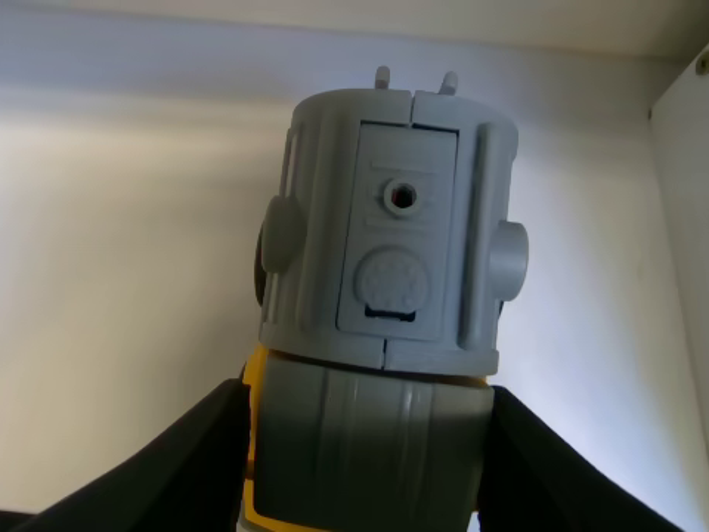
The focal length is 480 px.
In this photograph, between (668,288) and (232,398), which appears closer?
(232,398)

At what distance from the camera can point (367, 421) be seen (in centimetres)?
8.2

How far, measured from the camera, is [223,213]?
6.97 inches

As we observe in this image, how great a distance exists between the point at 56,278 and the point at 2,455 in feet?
0.192

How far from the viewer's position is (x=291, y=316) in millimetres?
86

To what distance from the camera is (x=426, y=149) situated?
0.279 feet

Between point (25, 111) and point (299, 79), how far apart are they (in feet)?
0.373

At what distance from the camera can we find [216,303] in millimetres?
163

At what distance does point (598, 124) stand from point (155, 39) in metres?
0.194

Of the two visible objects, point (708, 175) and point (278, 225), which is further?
point (708, 175)

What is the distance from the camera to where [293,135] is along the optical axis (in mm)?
95

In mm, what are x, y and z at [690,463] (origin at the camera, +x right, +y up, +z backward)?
(104, -61, -151)

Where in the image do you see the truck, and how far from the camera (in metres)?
[384, 296], 0.082 metres

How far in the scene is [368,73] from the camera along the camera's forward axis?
20.6 cm

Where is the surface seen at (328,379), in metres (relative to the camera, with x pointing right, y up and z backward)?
(-0.005, -0.019, -0.082)

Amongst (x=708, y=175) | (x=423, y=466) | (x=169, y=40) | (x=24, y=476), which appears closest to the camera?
(x=423, y=466)

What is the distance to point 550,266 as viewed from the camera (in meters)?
0.175
